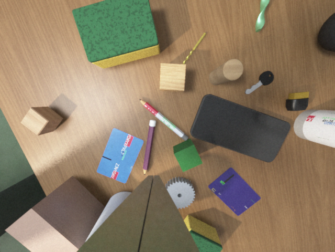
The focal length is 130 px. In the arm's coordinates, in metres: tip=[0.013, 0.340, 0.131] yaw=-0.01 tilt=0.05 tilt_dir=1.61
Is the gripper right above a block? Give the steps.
Block: at (187, 155)
Where the gripper would land: (161, 138)
Gap right in the picture ≈ 0.039 m
Gap up in the picture ≈ -0.017 m
Picture right, in the arm's axes = (cos(yaw), sin(yaw)) = (cos(-0.01), sin(-0.01)) = (1.000, -0.010)
Picture up, in the arm's axes = (-sin(yaw), cos(yaw)) = (0.010, 1.000)
Move = gap right × picture right + gap up × picture up = 0.039 × (1.000, -0.010) + (-0.017) × (0.010, 1.000) = (0.039, -0.017) m
New position = tip + move = (0.013, 0.340) + (0.039, -0.017) = (0.052, 0.323) m
Length of the move = √(0.039² + (-0.017)²) = 0.043 m
Lined up (within 0.02 m)? 0.043 ≥ 0.02, so no
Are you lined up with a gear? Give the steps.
Gear: at (180, 192)
Where the gripper would land: (161, 138)
Gap right in the picture ≈ 0.034 m
Gap up in the picture ≈ -0.089 m
Picture right, in the arm's axes = (cos(yaw), sin(yaw)) = (cos(-0.01), sin(-0.01)) = (1.000, -0.010)
Picture up, in the arm's axes = (-sin(yaw), cos(yaw)) = (0.010, 1.000)
Move = gap right × picture right + gap up × picture up = 0.034 × (1.000, -0.010) + (-0.089) × (0.010, 1.000) = (0.033, -0.089) m
New position = tip + move = (0.013, 0.340) + (0.033, -0.089) = (0.046, 0.251) m
Length of the move = √(0.033² + (-0.089)²) = 0.095 m
Lined up (within 0.02 m)? 0.095 ≥ 0.02, so no
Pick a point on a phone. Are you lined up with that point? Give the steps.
Phone: at (239, 128)
Where the gripper would land: (161, 138)
Gap right in the picture ≈ 0.124 m
Gap up in the picture ≈ 0.019 m
Picture right, in the arm's axes = (cos(yaw), sin(yaw)) = (cos(-0.01), sin(-0.01)) = (1.000, -0.010)
Picture up, in the arm's axes = (-sin(yaw), cos(yaw)) = (0.010, 1.000)
Move = gap right × picture right + gap up × picture up = 0.124 × (1.000, -0.010) + 0.019 × (0.010, 1.000) = (0.124, 0.018) m
New position = tip + move = (0.013, 0.340) + (0.124, 0.018) = (0.137, 0.358) m
Length of the move = √(0.124² + 0.018²) = 0.125 m
Lined up (within 0.02 m)? 0.125 ≥ 0.02, so no
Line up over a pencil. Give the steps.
Pencil: at (149, 145)
Where the gripper would land: (161, 138)
Gap right in the picture ≈ -0.018 m
Gap up in the picture ≈ -0.010 m
Picture right, in the arm's axes = (cos(yaw), sin(yaw)) = (cos(-0.01), sin(-0.01)) = (1.000, -0.010)
Picture up, in the arm's axes = (-sin(yaw), cos(yaw)) = (0.010, 1.000)
Move = gap right × picture right + gap up × picture up = -0.018 × (1.000, -0.010) + (-0.010) × (0.010, 1.000) = (-0.018, -0.010) m
New position = tip + move = (0.013, 0.340) + (-0.018, -0.010) = (-0.005, 0.330) m
Length of the move = √((-0.018)² + (-0.010)²) = 0.021 m
Lined up before the move (within 0.02 m)? 0.021 ≥ 0.02, so no
